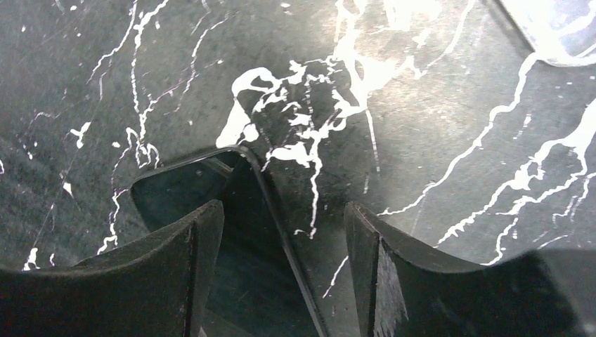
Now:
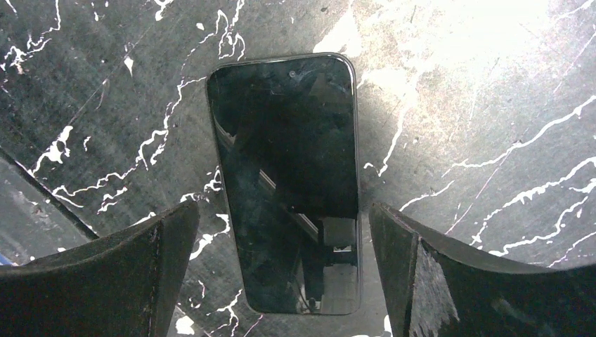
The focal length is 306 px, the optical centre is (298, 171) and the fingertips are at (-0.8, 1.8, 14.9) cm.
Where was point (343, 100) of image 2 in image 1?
[250, 184]
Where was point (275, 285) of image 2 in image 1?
out of view
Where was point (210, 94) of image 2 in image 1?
[136, 203]
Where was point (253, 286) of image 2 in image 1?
out of view
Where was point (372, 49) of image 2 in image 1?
[267, 130]
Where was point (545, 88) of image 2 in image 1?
[438, 129]
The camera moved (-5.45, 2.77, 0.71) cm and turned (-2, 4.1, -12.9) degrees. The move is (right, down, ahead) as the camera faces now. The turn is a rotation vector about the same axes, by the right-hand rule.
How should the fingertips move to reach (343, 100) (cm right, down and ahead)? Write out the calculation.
In image 1: (250, 184)
Lens distortion: small
Corrected for the turn = (250, 184) rotated by (2, -4.1, 12.9) degrees = (227, 160)
Parallax in x = 227 − 343 = -116 px
Pixels from centre = 227 − 298 = -71 px
Depth = (focal length × move right − pixels from centre × move ahead) ÷ parallax = (306 × (-5.45) − (-71) × 0.71) ÷ (-116) = (-1667.7 − (-50.41)) ÷ (-116) = -1617.29 ÷ (-116) = 13.9 cm
Right of the camera = (x − centre x) × depth ÷ focal length = (343 − 298) × 13.9 ÷ 306 = 2.0 cm
Down from the camera = (y − centre y) × depth ÷ focal length = (100 − 171) × 13.9 ÷ 306 = -3.2 cm
Offset = (right, down, depth) − fingertips = (2.0, -3.2, 13.9) − (-0.8, 1.8, 14.9) = (2.8, -5.0, -1.0) cm
Between the fingers? no
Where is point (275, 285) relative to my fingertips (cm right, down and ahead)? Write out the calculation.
In image 1: out of view, so can't triangulate
Depth ≈ 18.0 cm
Right of the camera = (x − centre x) × depth ÷ focal length = (275 − 298) × 18.0 ÷ 306 = -1.4 cm
Down from the camera = (y − centre y) × depth ÷ focal length = (285 − 171) × 18.0 ÷ 306 = 6.7 cm
Offset = (right, down, depth) − fingertips = (-1.4, 6.7, 18.0) − (-0.8, 1.8, 14.9) = (-0.6, 4.9, 3.1) cm
Between the fingers? no
